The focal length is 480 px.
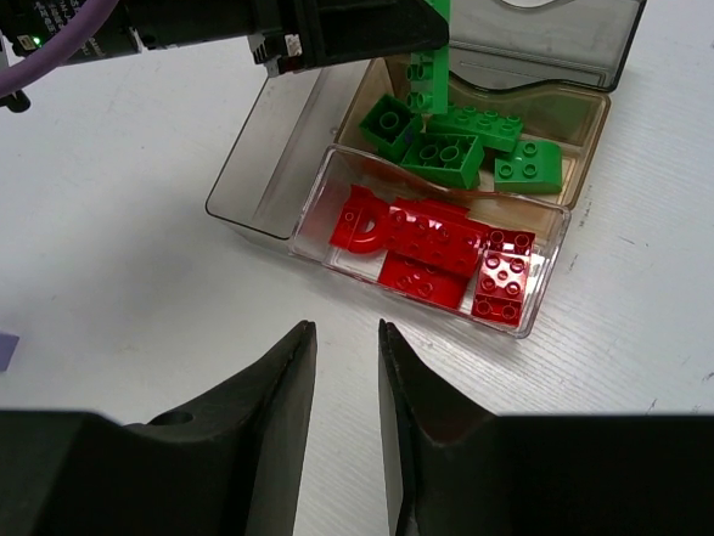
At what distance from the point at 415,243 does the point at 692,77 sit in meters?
0.242

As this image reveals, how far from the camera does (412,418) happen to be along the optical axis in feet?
0.250

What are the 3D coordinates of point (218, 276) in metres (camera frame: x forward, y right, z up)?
(0.395, -0.114, -0.007)

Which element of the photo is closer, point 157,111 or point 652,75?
point 652,75

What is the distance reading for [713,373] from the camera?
28.5 cm

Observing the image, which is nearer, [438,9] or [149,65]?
[438,9]

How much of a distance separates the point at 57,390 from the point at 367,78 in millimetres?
361

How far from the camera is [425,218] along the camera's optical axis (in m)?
0.307

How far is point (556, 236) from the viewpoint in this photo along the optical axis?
273mm

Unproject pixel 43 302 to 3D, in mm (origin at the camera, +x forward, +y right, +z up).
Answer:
(435, -286, -31)

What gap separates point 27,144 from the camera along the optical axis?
49.9 centimetres

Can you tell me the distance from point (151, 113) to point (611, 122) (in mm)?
406

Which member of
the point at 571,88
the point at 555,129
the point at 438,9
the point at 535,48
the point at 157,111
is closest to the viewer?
the point at 438,9

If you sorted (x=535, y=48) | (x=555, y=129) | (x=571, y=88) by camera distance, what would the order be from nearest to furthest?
(x=571, y=88) → (x=555, y=129) → (x=535, y=48)

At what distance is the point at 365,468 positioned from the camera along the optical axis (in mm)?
322

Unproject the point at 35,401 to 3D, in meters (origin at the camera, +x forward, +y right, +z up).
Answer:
(0.407, -0.275, -0.115)

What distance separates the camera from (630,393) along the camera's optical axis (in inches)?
11.58

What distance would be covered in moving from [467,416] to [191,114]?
0.446 metres

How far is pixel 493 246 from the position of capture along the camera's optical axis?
319 mm

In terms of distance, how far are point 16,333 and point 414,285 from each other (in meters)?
0.367

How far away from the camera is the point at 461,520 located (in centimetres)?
4.5

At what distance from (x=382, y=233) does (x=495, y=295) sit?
94 mm

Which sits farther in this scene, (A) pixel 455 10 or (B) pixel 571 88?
(A) pixel 455 10
